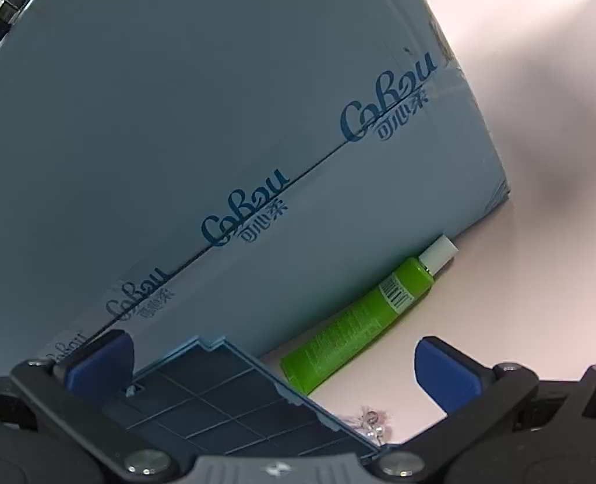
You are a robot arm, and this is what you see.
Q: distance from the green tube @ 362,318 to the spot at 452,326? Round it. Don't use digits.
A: three inches
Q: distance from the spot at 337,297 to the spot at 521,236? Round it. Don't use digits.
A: six inches
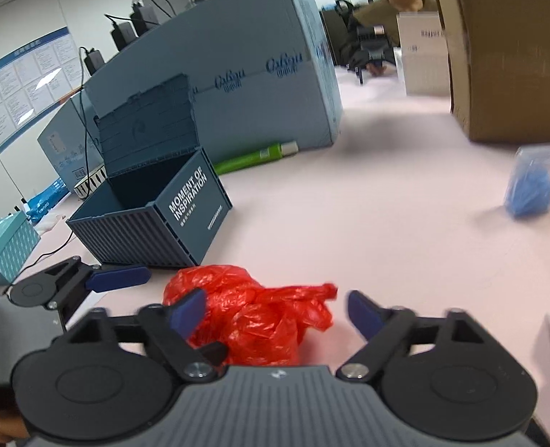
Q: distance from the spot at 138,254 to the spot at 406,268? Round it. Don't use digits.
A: twelve inches
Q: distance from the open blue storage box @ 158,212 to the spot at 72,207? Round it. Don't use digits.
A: twenty-eight inches
